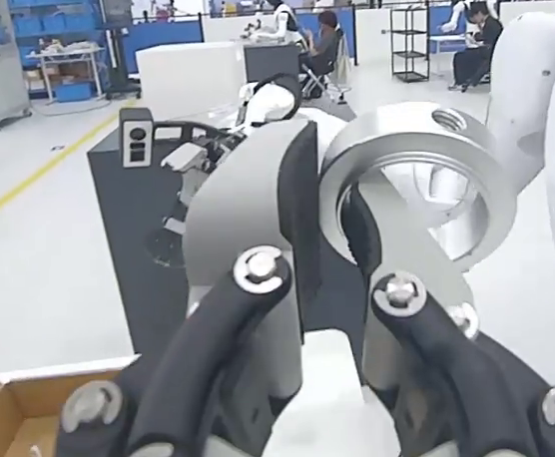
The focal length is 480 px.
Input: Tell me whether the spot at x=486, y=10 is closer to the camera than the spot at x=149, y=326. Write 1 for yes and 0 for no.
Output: 0
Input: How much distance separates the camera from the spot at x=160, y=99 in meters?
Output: ~1.27 meters
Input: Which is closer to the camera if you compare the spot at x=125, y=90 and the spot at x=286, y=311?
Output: the spot at x=286, y=311
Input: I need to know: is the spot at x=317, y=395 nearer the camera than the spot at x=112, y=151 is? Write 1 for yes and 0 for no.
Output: 1
